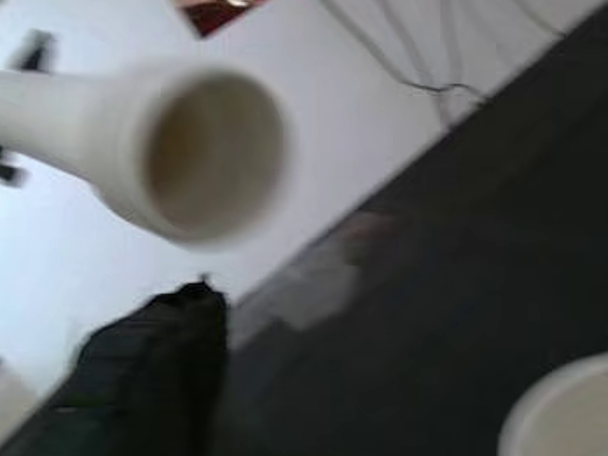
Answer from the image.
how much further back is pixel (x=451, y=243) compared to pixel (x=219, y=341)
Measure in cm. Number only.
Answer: 29.2
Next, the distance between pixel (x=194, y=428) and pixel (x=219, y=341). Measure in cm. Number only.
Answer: 1.4
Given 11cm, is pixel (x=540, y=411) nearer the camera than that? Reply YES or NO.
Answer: NO
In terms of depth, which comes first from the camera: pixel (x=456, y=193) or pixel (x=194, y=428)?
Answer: pixel (x=194, y=428)
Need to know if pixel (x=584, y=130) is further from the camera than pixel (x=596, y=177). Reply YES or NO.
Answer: YES
